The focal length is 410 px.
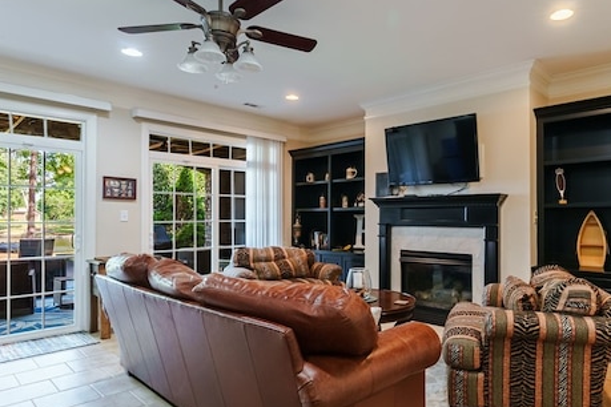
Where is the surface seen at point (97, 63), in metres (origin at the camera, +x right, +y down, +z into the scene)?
(-1.95, -1.34, 4.16)

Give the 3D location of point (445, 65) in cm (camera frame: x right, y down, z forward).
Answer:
(138, -135, 388)

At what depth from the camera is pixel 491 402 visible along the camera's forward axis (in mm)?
2333

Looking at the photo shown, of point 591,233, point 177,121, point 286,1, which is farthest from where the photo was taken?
point 177,121

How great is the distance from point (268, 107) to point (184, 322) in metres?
3.90

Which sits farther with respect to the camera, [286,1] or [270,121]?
[270,121]

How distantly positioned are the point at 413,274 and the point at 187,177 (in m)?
3.14

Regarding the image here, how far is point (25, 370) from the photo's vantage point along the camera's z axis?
355 centimetres

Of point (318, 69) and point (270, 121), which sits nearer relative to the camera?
point (318, 69)

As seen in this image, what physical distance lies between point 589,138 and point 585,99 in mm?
400

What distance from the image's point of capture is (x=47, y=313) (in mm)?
4511

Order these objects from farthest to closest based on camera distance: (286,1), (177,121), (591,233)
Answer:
(177,121)
(591,233)
(286,1)

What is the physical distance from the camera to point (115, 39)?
3602 millimetres

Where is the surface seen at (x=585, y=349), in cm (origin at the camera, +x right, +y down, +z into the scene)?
(156, 81, 210)

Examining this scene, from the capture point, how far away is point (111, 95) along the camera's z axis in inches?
190

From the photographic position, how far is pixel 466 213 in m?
4.11

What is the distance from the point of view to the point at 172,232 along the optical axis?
5.34 m

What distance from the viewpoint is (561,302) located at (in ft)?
7.35

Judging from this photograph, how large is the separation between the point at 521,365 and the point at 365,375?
1.17 m

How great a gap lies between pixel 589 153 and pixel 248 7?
11.6 feet

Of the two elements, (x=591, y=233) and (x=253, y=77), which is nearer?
(x=591, y=233)

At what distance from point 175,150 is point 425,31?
3493 millimetres

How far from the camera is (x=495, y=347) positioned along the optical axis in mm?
2304
